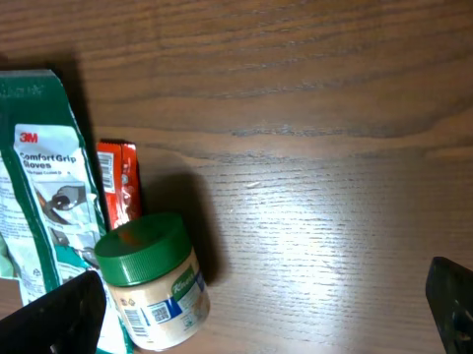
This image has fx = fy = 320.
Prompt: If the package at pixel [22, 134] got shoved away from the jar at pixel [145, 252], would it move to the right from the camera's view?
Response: no

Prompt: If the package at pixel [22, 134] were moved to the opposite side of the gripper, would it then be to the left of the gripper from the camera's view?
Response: no

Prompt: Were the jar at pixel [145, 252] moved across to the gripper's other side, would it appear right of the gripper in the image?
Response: yes

